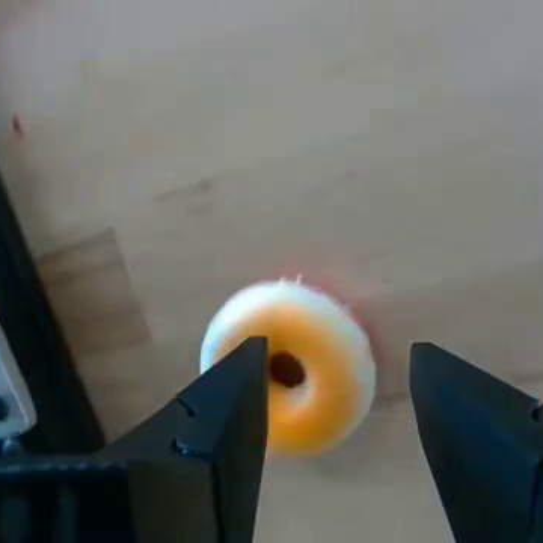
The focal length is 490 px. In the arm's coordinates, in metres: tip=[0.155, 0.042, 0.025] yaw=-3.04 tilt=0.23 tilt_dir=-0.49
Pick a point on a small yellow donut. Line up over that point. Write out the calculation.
Small yellow donut: pixel (282, 311)
Going straight down, the gripper lands at: (354, 333)
Gap right in the picture: about -0.018 m
Gap up in the picture: about 0.006 m
Picture right, in the arm's axes = (cos(yaw), sin(yaw)) = (cos(-3.04), sin(-3.04)) = (-0.995, -0.101)
Picture up, in the arm's axes = (-sin(yaw), cos(yaw)) = (0.101, -0.995)
Move = gap right * picture right + gap up * picture up = -0.018 * (-0.995, -0.101) + 0.006 * (0.101, -0.995) = (0.019, -0.004) m
New position = tip + move = (0.155, 0.042) + (0.019, -0.004) = (0.174, 0.038) m
Distance to move = sqrt(0.019^2 + (-0.004)^2) = 0.019 m
Lined up to begin with (within 0.02 m)? 0.019 < 0.02, so yes
